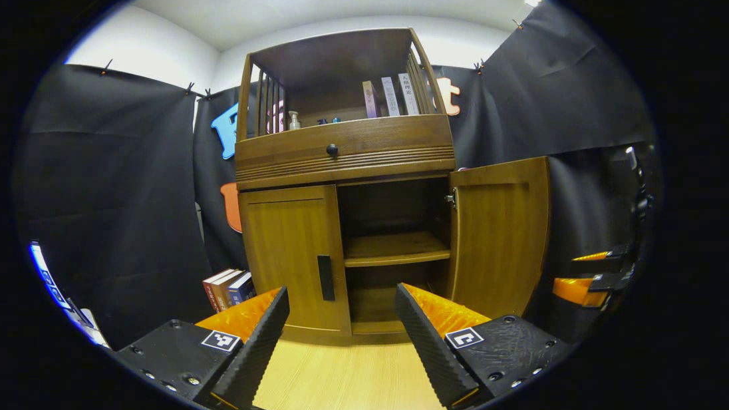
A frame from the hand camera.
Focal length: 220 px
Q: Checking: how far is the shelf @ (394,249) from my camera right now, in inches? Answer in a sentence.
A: Along the camera's viewing axis, the shelf @ (394,249) is 22.8 inches out.
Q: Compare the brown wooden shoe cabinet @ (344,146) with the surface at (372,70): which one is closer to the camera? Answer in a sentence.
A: Depth-wise, of the brown wooden shoe cabinet @ (344,146) and the surface at (372,70), the nearer is the brown wooden shoe cabinet @ (344,146).
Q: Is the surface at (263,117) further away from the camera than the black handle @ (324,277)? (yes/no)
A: Yes
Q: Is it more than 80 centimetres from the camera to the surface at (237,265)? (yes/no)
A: Yes
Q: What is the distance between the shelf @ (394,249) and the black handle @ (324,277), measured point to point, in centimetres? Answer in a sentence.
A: The estimated distance from the black handle @ (324,277) to the shelf @ (394,249) is 21.0 centimetres.
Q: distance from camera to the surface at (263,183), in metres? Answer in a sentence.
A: The camera sees the surface at (263,183) at a depth of 0.480 metres.
